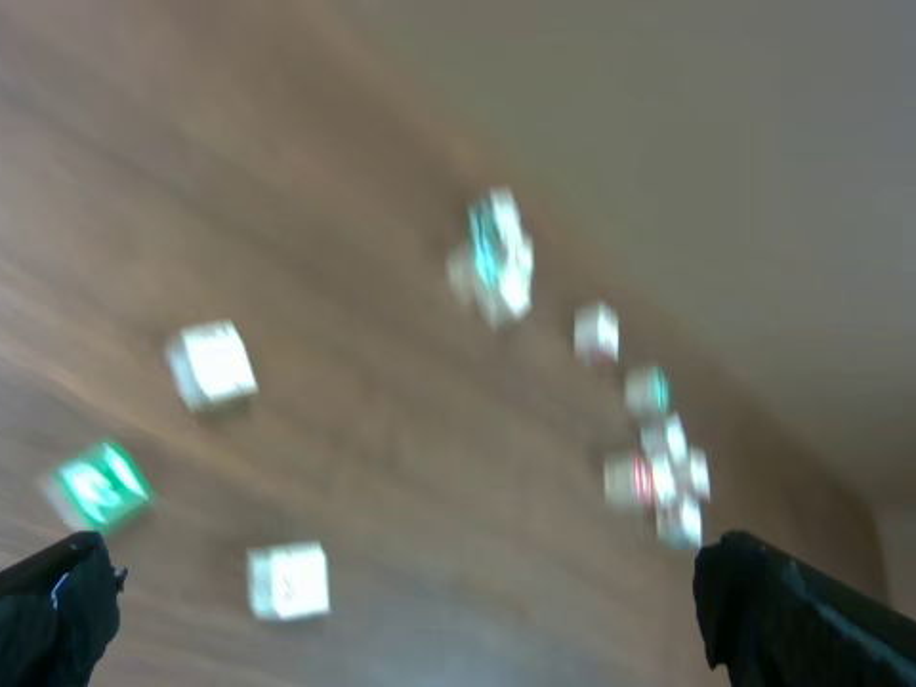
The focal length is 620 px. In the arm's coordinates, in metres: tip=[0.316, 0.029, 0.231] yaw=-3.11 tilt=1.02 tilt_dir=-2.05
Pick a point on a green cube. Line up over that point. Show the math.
Green cube: pixel (98, 487)
Going straight down, the gripper lands at: (71, 579)
Error right in the picture: about -0.002 m
Error up in the picture: about 0.037 m
Picture right, in the arm's axes = (cos(yaw), sin(yaw)) = (cos(-3.11), sin(-3.11)) = (-1.000, -0.032)
Picture up, in the arm's axes = (-sin(yaw), cos(yaw)) = (0.032, -1.000)
Move = error right * picture right + error up * picture up = -0.002 * (-1.000, -0.032) + 0.037 * (0.032, -1.000) = (0.003, -0.037) m
Goal = tip + move = (0.316, 0.029) + (0.003, -0.037) = (0.319, -0.008) m
Length of the move = sqrt(0.003^2 + (-0.037)^2) = 0.037 m
Lined up to begin with (within 0.02 m)? 0.037 >= 0.02, so no
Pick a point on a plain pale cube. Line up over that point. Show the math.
Plain pale cube: pixel (289, 569)
Going straight down, the gripper lands at: (71, 579)
Error right in the picture: about 0.093 m
Error up in the picture: about 0.006 m
Picture right, in the arm's axes = (cos(yaw), sin(yaw)) = (cos(-3.11), sin(-3.11)) = (-1.000, -0.032)
Picture up, in the arm's axes = (-sin(yaw), cos(yaw)) = (0.032, -1.000)
Move = error right * picture right + error up * picture up = 0.093 * (-1.000, -0.032) + 0.006 * (0.032, -1.000) = (-0.093, -0.009) m
Goal = tip + move = (0.316, 0.029) + (-0.093, -0.009) = (0.223, 0.020) m
Length of the move = sqrt((-0.093)^2 + (-0.009)^2) = 0.093 m
Lined up to begin with (within 0.02 m)? 0.093 >= 0.02, so no
